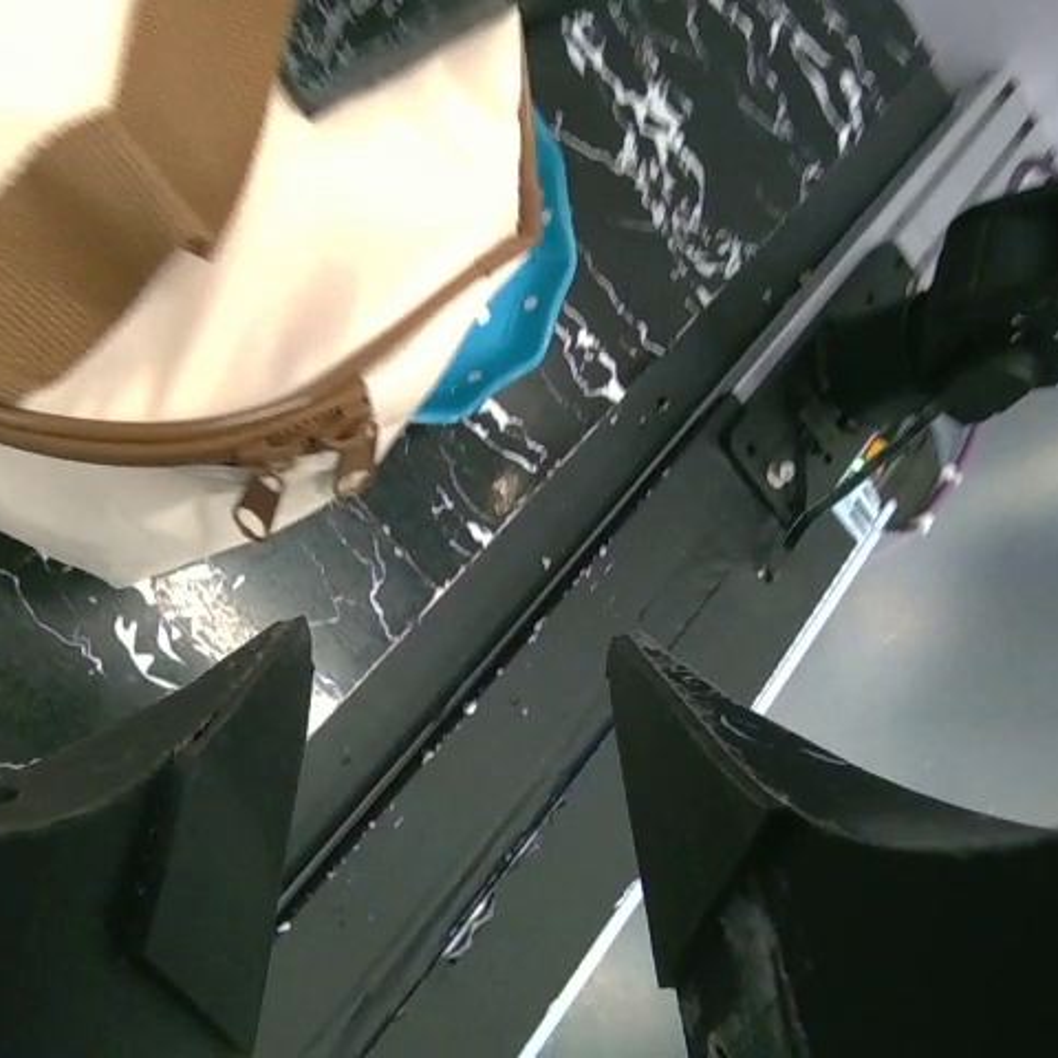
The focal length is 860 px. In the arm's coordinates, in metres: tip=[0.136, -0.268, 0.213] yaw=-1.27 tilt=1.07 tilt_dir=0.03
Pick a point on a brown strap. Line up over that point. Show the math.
Brown strap: at (137, 181)
Going straight down, the gripper lands at: (233, 651)
Error right in the image ~ -0.059 m
Error up in the image ~ 0.067 m
Image right, in the arm's axes = (cos(yaw), sin(yaw)) = (cos(-1.27), sin(-1.27)) = (0.296, -0.955)
Image up, in the arm's axes = (-sin(yaw), cos(yaw)) = (0.955, 0.296)
Move = error right * image right + error up * image up = -0.059 * (0.296, -0.955) + 0.067 * (0.955, 0.296) = (0.047, 0.076) m
New position = tip + move = (0.136, -0.268) + (0.047, 0.076) = (0.183, -0.192) m
Distance to move = sqrt(0.047**2 + 0.076**2) = 0.089 m
Lined up to begin with (within 0.02 m)? 0.089 >= 0.02, so no
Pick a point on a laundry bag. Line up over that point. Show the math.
Laundry bag: at (133, 307)
Going straight down, the gripper lands at: (233, 651)
Error right in the image ~ -0.058 m
Error up in the image ~ 0.054 m
Image right, in the arm's axes = (cos(yaw), sin(yaw)) = (cos(-1.27), sin(-1.27)) = (0.296, -0.955)
Image up, in the arm's axes = (-sin(yaw), cos(yaw)) = (0.955, 0.296)
Move = error right * image right + error up * image up = -0.058 * (0.296, -0.955) + 0.054 * (0.955, 0.296) = (0.034, 0.071) m
New position = tip + move = (0.136, -0.268) + (0.034, 0.071) = (0.170, -0.197) m
Distance to move = sqrt(0.034**2 + 0.071**2) = 0.079 m
Lined up to begin with (within 0.02 m)? 0.079 >= 0.02, so no
